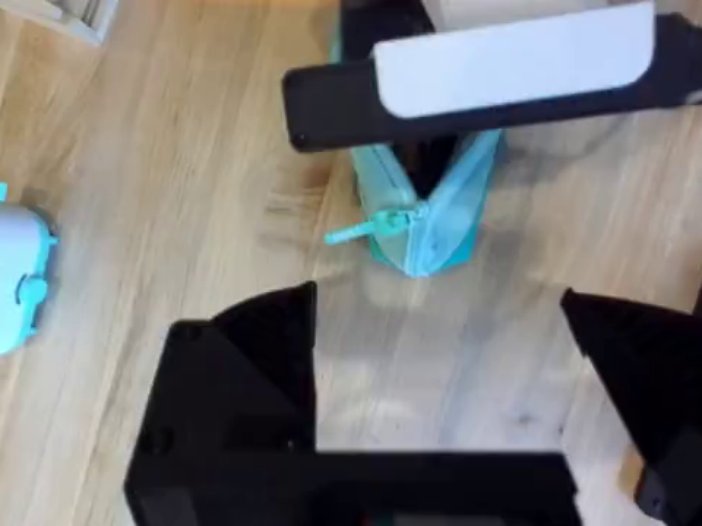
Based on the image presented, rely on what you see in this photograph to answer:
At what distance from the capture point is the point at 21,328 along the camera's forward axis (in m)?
0.461

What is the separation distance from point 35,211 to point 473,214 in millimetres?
388

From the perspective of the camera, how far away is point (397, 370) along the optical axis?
428 millimetres

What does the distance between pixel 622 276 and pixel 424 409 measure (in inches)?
7.05

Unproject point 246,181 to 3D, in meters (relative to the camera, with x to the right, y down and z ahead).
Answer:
(-0.089, -0.069, 0.447)

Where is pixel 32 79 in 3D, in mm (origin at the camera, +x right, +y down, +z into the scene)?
(-294, -170, 477)

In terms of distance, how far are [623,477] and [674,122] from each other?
265mm

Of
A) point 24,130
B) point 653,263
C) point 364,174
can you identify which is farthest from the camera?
point 24,130

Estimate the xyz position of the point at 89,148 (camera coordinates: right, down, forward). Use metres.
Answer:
(-0.235, -0.103, 0.467)

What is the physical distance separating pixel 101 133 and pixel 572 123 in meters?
0.394

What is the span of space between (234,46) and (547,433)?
40.3 cm

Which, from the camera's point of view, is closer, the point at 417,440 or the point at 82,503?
the point at 417,440

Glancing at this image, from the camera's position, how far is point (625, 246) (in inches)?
16.16

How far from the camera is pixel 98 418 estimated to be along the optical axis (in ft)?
1.525

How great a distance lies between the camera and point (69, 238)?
469 millimetres

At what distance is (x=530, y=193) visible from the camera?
1.375 feet

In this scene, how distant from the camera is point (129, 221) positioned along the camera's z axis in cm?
46.1

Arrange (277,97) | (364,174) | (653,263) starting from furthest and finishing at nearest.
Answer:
(277,97)
(653,263)
(364,174)

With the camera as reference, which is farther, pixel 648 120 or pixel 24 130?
pixel 24 130

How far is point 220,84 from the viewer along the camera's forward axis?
0.452 metres

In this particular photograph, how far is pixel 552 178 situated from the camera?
417mm

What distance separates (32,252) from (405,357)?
0.335m

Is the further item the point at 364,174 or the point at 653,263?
the point at 653,263
